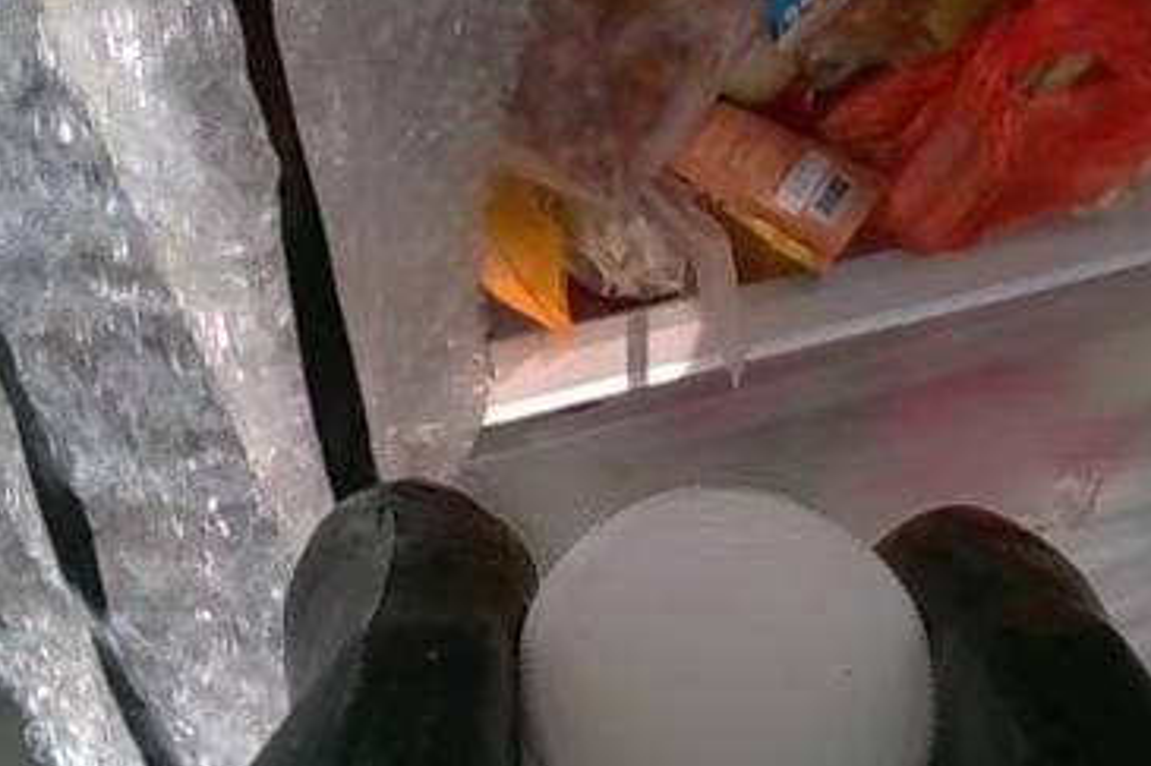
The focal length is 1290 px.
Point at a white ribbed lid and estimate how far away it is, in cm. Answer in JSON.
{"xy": [730, 688], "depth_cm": 8.2}
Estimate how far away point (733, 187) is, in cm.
49.4
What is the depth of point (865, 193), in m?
0.500
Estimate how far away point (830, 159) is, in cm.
50.0
